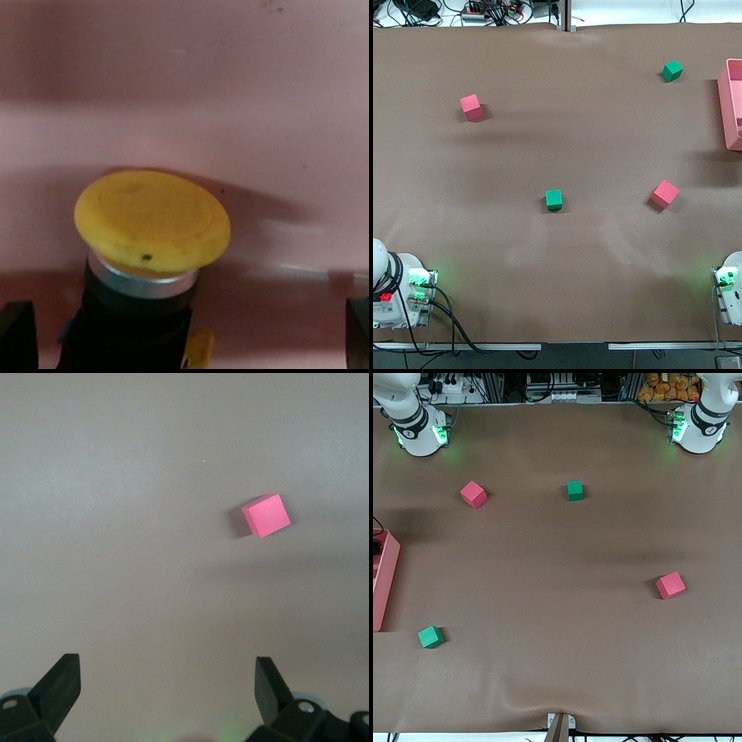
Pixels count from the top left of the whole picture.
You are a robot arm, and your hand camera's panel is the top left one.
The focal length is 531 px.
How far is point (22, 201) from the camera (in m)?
0.156
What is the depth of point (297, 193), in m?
0.149
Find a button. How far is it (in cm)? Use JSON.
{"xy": [149, 230], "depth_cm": 12.9}
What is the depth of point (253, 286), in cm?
15.8
